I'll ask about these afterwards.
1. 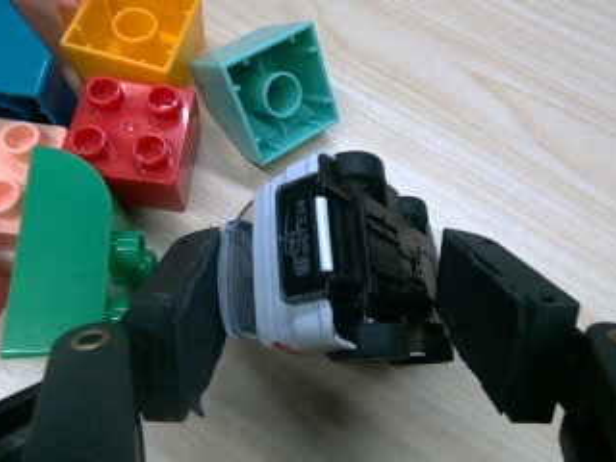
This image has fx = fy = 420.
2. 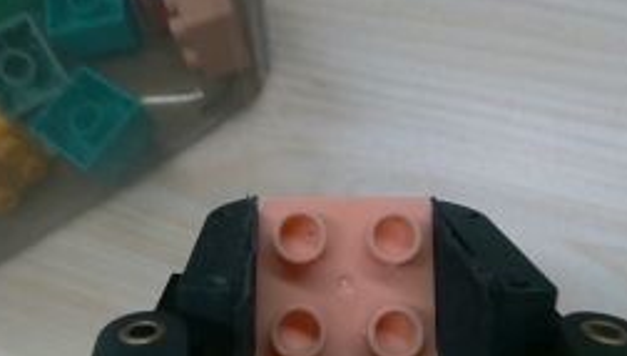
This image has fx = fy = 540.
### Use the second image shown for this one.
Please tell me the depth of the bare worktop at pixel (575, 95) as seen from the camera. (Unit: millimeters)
Somewhere near 215 millimetres.

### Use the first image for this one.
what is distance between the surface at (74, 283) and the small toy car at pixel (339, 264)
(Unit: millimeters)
57 millimetres

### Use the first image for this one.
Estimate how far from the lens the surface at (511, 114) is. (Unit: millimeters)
162 millimetres or so.

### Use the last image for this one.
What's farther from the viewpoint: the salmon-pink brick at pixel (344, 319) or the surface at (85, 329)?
Probably the surface at (85, 329).

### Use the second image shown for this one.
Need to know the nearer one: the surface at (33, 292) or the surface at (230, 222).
The closer one is the surface at (230, 222).

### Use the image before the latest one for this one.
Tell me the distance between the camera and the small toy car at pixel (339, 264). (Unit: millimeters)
71 millimetres.

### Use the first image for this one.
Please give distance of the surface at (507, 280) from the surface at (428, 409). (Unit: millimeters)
64 millimetres

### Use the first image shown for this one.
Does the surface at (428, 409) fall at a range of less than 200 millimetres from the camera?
Yes

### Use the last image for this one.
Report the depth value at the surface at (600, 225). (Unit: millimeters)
It's about 194 millimetres away.

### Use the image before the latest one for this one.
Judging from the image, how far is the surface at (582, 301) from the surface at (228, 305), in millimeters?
Straight line: 120 millimetres.

